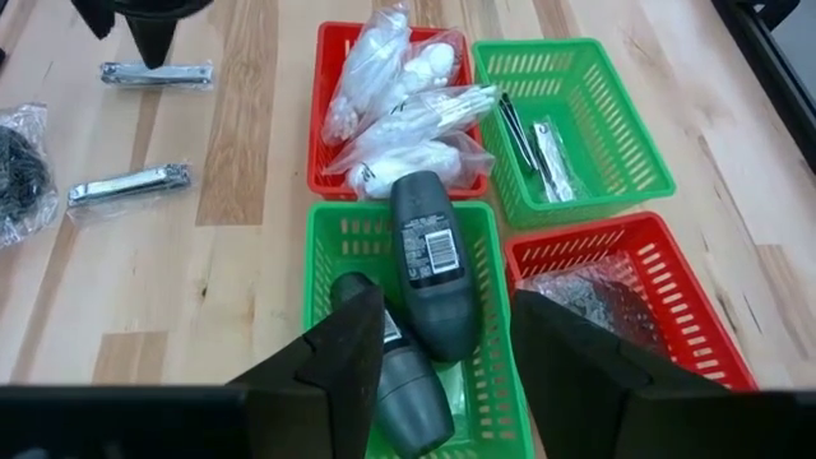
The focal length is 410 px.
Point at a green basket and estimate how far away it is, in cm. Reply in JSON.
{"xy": [349, 225], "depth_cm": 25.9}
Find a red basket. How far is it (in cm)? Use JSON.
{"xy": [338, 33], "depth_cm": 31.9}
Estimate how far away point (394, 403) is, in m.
0.217
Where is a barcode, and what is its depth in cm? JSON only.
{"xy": [437, 240], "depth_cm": 23.0}
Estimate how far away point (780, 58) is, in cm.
42.3
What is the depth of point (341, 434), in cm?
6.5
